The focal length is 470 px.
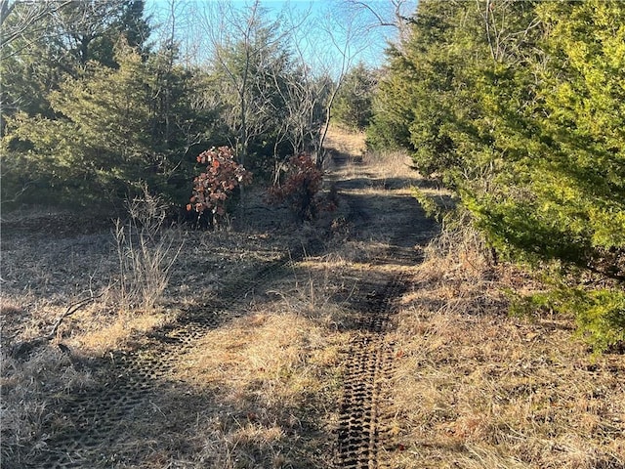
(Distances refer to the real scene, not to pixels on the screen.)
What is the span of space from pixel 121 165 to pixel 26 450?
22.1ft

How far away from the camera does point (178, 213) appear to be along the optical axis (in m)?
9.80

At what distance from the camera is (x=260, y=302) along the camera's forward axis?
606cm

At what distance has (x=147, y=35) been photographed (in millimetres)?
13383

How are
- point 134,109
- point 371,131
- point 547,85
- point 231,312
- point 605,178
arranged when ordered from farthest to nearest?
point 371,131, point 134,109, point 231,312, point 547,85, point 605,178

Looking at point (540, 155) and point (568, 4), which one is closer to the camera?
point (540, 155)

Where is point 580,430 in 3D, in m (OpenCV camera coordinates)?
(1.84, 1.34, 3.25)

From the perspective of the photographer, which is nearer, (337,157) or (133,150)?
(133,150)

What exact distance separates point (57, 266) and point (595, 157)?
7.49 metres

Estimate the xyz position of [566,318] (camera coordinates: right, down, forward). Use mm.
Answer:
(2704, 888, 5027)

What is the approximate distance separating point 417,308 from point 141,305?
3.31 m

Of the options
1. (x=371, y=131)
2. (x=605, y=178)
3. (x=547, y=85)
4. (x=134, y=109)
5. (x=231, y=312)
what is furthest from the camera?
(x=371, y=131)

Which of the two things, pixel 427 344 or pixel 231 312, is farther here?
pixel 231 312

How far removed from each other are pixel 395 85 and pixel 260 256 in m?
9.00

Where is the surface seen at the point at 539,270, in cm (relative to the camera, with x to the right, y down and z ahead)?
(222, 35, 463)

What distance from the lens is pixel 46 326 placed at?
5176 millimetres

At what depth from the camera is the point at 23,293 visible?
6.28 metres

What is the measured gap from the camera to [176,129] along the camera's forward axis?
9.81m

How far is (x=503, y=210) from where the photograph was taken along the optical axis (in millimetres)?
3736

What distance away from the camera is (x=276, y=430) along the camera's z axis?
3387mm

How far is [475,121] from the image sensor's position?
6.07 metres

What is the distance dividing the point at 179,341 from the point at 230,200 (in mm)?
5483

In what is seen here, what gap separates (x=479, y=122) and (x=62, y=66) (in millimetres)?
10842
